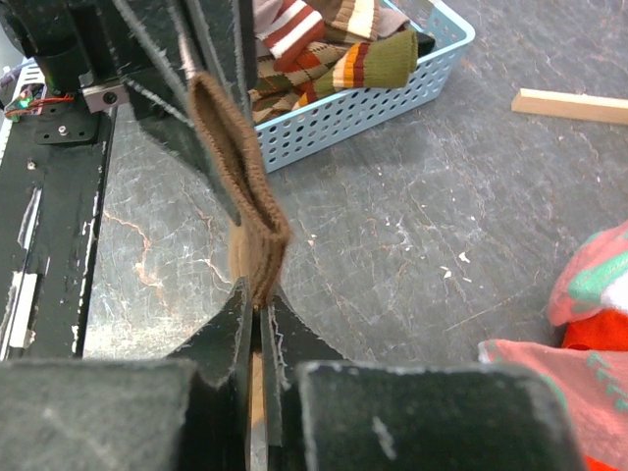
(1) To place a cup beside the pink sock seen at (615, 388) on the side away from the brown sock seen at (211, 122), should it go left or right of the pink sock seen at (615, 388) in the image?
Solution: right
(2) After rotating this photo by 180 degrees, is the pink sock seen at (615, 388) to the right or left of the brown sock seen at (211, 122)?
Solution: left
(3) If you rotated this photo by 180 degrees, would the brown sock seen at (211, 122) be the lower of the two, compared with the pink sock seen at (615, 388)?
Solution: yes
(4) Is it correct to say that the brown sock seen at (211, 122) sits farther from the camera than the pink sock seen at (615, 388)?
Solution: no
(5) Is the sign of range_to(the brown sock seen at (211, 122)) minus range_to(the pink sock seen at (615, 388)) positive or negative?
Solution: negative
